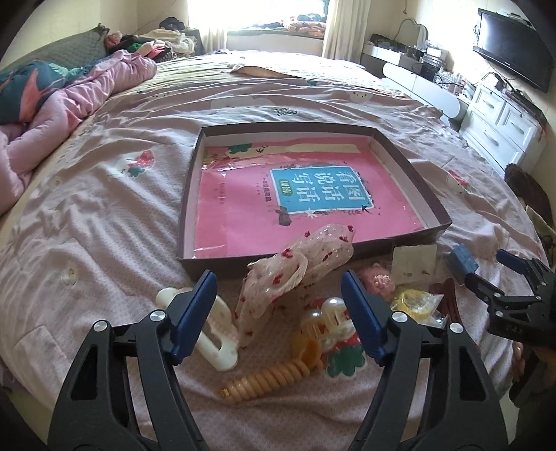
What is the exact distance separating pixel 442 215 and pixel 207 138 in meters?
0.353

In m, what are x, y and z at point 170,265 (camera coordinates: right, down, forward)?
(-0.101, 0.042, 0.182)

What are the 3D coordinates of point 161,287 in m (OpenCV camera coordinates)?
(-0.102, 0.058, 0.162)

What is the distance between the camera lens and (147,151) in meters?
0.302

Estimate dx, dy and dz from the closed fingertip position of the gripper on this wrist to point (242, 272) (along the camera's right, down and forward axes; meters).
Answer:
(-0.029, 0.008, 0.046)

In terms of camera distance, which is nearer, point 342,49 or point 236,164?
point 236,164

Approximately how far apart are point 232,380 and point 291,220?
16.7 cm

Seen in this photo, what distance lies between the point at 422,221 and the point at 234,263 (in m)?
0.249

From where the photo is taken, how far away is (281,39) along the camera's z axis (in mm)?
1932

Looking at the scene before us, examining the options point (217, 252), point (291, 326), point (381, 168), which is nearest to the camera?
point (291, 326)

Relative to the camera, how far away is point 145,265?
175mm

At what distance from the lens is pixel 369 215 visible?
0.245 meters

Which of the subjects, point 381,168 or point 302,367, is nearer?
point 302,367

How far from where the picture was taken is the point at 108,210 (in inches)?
8.61

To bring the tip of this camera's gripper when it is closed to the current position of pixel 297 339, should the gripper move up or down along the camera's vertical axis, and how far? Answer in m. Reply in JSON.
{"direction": "down", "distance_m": 0.056}

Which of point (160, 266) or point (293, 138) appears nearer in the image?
point (160, 266)

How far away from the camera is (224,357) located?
118 millimetres

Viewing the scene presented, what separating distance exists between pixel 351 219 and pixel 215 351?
196mm

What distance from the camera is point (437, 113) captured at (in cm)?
59.9

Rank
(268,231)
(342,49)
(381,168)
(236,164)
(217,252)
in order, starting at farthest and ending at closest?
(342,49)
(381,168)
(236,164)
(268,231)
(217,252)

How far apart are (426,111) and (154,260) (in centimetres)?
90.3

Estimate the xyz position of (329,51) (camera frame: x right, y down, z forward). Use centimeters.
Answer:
(63.3, -207.3, 194.0)

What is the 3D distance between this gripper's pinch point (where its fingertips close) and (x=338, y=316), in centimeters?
5.3

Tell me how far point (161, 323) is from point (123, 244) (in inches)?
6.83

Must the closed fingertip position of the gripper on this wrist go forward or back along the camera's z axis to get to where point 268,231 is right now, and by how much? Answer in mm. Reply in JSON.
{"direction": "forward", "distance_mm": 90}

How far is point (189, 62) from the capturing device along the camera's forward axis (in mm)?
1024

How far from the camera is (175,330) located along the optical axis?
65 millimetres
